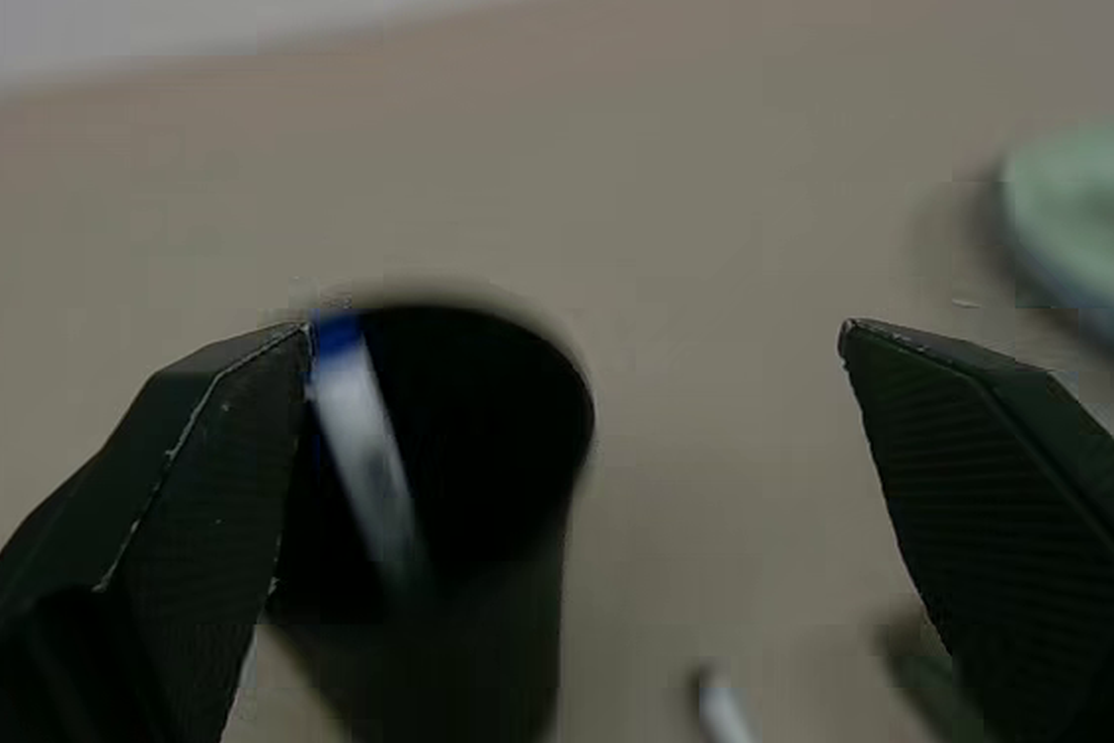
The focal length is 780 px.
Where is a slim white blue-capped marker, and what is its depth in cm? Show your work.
Position in the image: (366, 455)
Endpoints: (337, 467), (397, 448)
Apparent size = sqrt((397 - 337)^2 + (467 - 448)^2) = 63 px
True size: about 1.4 cm
Depth = focal length * true size / apparent size = 780 * 1.4 / 63 = 17.3 cm
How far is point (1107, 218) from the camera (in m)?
0.36
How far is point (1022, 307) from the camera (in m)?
0.34
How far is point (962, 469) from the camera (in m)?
0.08
